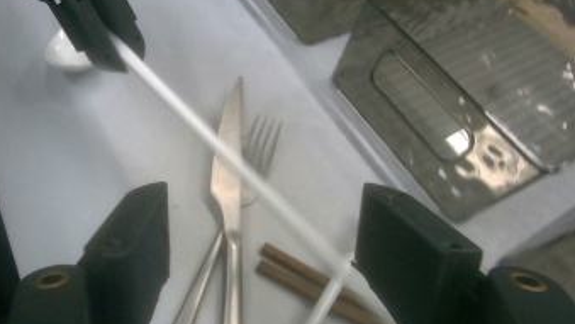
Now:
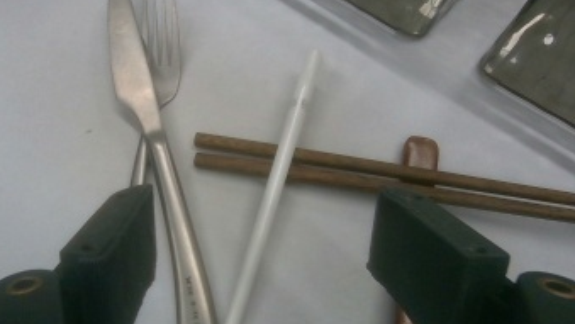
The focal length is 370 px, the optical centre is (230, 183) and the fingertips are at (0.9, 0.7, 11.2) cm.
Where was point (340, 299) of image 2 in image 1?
out of view
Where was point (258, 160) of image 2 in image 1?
[309, 285]
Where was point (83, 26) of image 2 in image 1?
[194, 113]
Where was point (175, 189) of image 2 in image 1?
[237, 285]
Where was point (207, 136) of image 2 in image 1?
[273, 249]
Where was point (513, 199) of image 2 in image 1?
out of view
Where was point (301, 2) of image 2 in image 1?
[372, 157]
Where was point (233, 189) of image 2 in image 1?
[282, 301]
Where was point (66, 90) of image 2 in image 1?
[166, 164]
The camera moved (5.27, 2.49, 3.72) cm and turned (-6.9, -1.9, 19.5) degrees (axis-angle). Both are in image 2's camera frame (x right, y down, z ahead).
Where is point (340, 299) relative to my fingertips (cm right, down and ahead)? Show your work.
Same point in image 1: out of view, so can't triangulate
Depth ≈ 16.3 cm
Right of the camera = (x − centre x) × depth / focal length = (340 − 230) × 16.3 / 370 = 4.8 cm
Down from the camera = (y − centre y) × depth / focal length = (299 − 183) × 16.3 / 370 = 5.1 cm
From the fingertips = (right, down, depth) − fingertips = (4.8, 5.1, 16.3) − (0.9, 0.7, 11.2) = (3.9, 4.4, 5.1) cm
Is that point where the fingertips would close? no
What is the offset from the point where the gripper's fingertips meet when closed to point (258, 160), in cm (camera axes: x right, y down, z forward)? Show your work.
Same point in image 1: (309, 285)
Lens distortion: small
Corrected for the turn = (309, 285) rotated by (6.9, 1.9, -19.5) degrees = (342, 206)
Parallax in x = 342 − 258 = 84 px
Pixels from centre = 342 − 230 = 112 px
Depth = (focal length × move right − pixels from centre × move ahead) / parallax = (370 × 5.27 − 112 × 3.72) / 84 = (1949.9 − 416.64) / 84 = 1533.26 / 84 = 18.3 cm
Right of the camera = (x − centre x) × depth / focal length = (258 − 230) × 18.3 / 370 = 1.4 cm
Down from the camera = (y − centre y) × depth / focal length = (160 − 183) × 18.3 / 370 = -1.1 cm
From the fingertips = (right, down, depth) − fingertips = (1.4, -1.1, 18.3) − (0.9, 0.7, 11.2) = (0.5, -1.8, 7.1) cm
Is that point where the fingertips would close? no
